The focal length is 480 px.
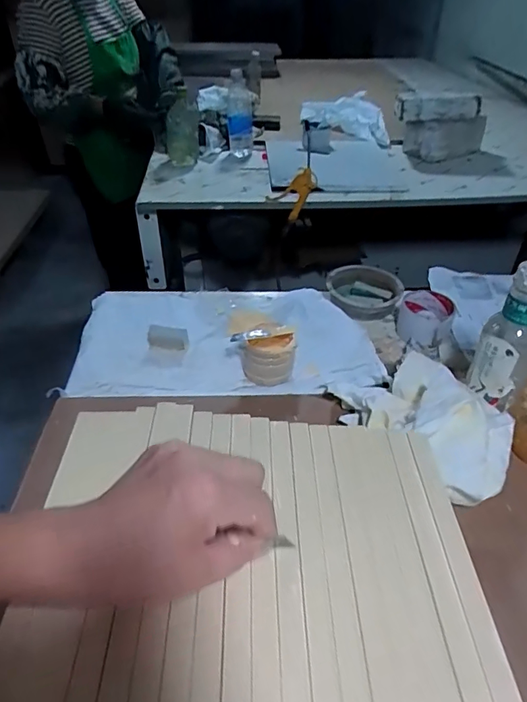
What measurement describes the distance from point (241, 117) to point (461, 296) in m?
0.850

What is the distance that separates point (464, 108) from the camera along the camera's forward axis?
131.1cm

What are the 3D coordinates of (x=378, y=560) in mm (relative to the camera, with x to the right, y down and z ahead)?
(71, 130, 300)

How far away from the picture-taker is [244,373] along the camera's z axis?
2.267ft

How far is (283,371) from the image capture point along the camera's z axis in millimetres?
658

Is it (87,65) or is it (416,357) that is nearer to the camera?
(416,357)

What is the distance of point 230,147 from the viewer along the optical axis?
1.396 m

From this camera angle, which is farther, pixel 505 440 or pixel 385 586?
pixel 505 440

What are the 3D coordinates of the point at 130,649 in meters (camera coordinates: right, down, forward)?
(-0.072, 0.161, 0.261)

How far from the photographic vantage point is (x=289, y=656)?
0.263 m

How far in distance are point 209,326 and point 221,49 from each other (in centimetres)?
161.4

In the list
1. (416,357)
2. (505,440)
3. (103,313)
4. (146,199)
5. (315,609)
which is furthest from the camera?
(146,199)

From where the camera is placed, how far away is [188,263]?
1603mm

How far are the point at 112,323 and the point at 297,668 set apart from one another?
2.034ft

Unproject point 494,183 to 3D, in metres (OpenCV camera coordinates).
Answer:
(0.596, -0.433, 1.245)

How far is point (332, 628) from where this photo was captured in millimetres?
275

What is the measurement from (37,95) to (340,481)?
1457mm

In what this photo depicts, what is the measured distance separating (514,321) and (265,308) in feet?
1.322

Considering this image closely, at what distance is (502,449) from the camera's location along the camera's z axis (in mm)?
522

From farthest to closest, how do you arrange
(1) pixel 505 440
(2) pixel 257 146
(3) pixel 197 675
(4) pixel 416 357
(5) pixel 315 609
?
(2) pixel 257 146, (4) pixel 416 357, (1) pixel 505 440, (5) pixel 315 609, (3) pixel 197 675

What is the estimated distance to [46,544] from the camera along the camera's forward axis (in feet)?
0.804

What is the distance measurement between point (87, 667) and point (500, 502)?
0.438 metres

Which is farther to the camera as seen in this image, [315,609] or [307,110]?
[307,110]
